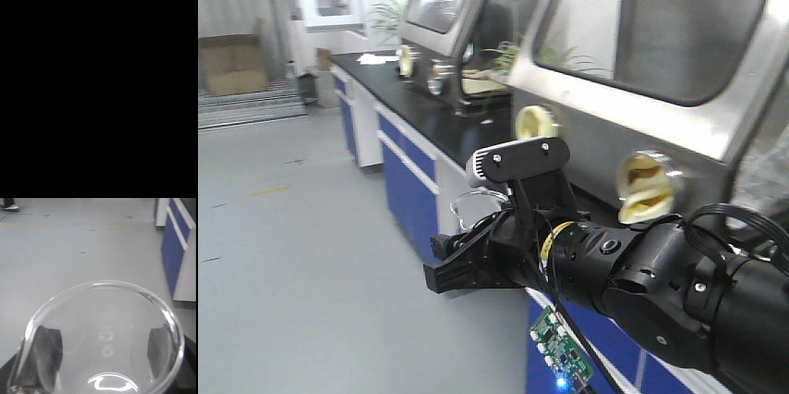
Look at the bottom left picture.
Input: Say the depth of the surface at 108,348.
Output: Close to 11.9 cm.
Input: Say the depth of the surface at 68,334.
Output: Close to 11.4 cm.
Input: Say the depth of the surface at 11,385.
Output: Close to 7.8 cm.
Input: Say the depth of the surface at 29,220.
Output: Close to 302.4 cm.
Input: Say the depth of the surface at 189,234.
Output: Close to 118.6 cm.
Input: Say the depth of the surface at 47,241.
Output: Close to 249.6 cm.
